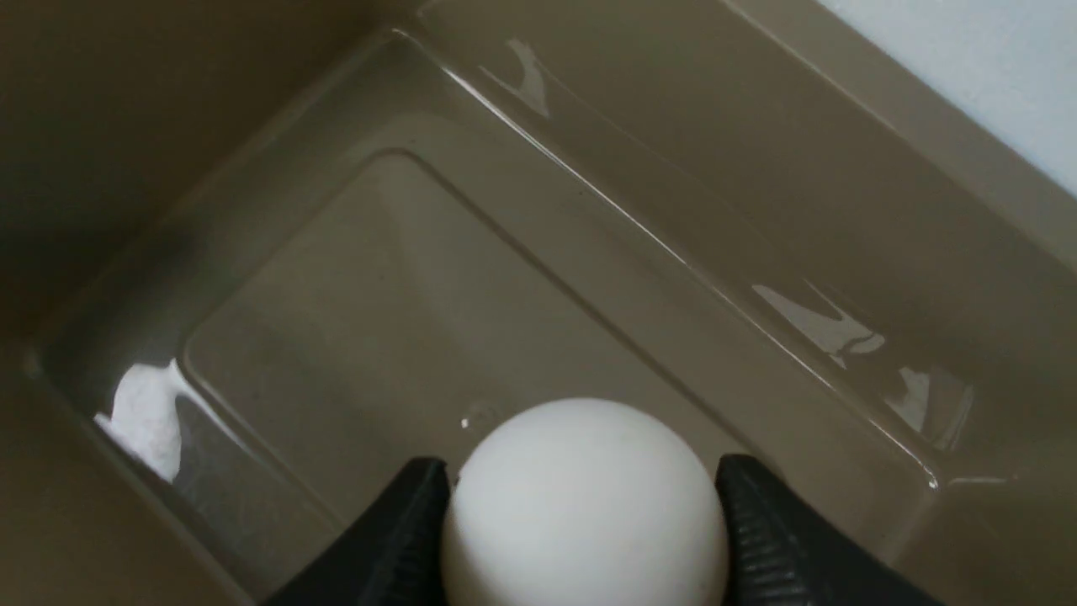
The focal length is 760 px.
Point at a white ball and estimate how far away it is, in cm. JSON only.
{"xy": [585, 527], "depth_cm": 8.9}
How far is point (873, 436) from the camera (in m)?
0.246
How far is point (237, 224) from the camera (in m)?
0.254
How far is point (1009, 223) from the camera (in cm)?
16.8
